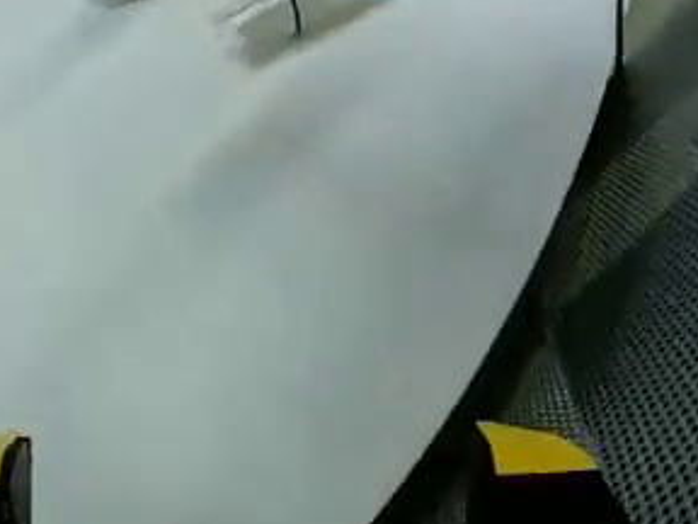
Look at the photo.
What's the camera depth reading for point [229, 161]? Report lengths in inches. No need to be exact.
9 inches

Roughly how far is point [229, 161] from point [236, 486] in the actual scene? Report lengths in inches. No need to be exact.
6 inches

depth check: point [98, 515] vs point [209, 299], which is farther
point [209, 299]

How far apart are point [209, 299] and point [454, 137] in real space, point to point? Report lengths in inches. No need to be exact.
5 inches

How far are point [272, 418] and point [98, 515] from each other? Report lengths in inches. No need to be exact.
3 inches

